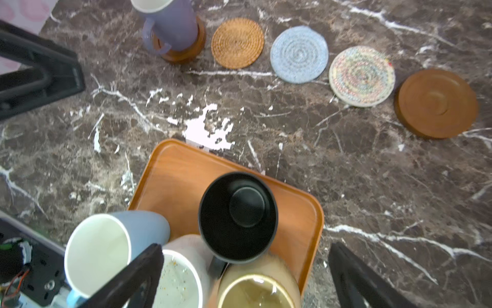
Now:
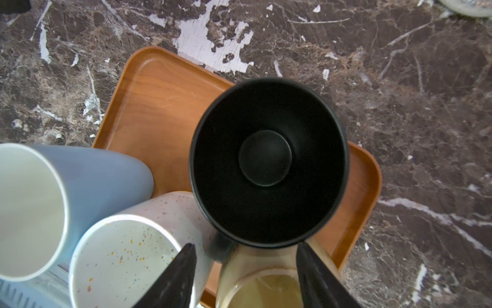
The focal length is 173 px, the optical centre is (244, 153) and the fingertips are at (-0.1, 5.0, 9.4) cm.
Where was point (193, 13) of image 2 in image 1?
[194, 115]
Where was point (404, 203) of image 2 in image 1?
[345, 229]
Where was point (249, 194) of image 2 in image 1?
[236, 232]
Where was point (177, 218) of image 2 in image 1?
[191, 252]
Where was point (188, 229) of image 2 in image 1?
[197, 258]
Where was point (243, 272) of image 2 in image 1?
[231, 280]
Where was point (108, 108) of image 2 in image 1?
[140, 180]
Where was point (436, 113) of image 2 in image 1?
[353, 165]
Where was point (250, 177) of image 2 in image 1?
[237, 221]
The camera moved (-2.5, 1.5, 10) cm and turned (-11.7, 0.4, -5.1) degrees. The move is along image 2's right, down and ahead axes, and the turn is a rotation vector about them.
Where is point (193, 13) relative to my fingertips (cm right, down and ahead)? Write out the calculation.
Same point in image 1: (194, 115)
Lens distortion: small, but non-square pixels can throw off triangulation
Estimated depth ≈ 20.8 cm
Right of the camera ≈ -6.2 cm
Down from the camera ≈ -15.8 cm
From the fingertips = (right, down, depth) − fingertips = (-6.2, -15.8, 20.8) − (-0.1, 5.0, 9.4) = (-6.1, -20.8, 11.4) cm
Between the fingers? no
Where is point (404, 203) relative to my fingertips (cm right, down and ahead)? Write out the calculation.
Same point in image 1: (345, 229)
Lens distortion: small
With the camera's turn undone = (345, 229) rotated by (11.7, -0.4, 5.1) degrees = (331, 197)
Shift in x = 331 − 404 = -73 px
Pixels from centre = 331 − 244 = 87 px
Depth = (focal length × move right − pixels from centre × move ahead) / shift = (173 × (-2.5) − 87 × 10) / (-73) = (-432.5 − 870) / (-73) = -1302.5 / (-73) = 17.8 cm
Right of the camera ≈ 16.5 cm
Down from the camera ≈ 4.8 cm
From the fingertips = (right, down, depth) − fingertips = (16.5, 4.8, 17.8) − (-0.1, 5.0, 9.4) = (16.6, -0.2, 8.4) cm
Between the fingers? no
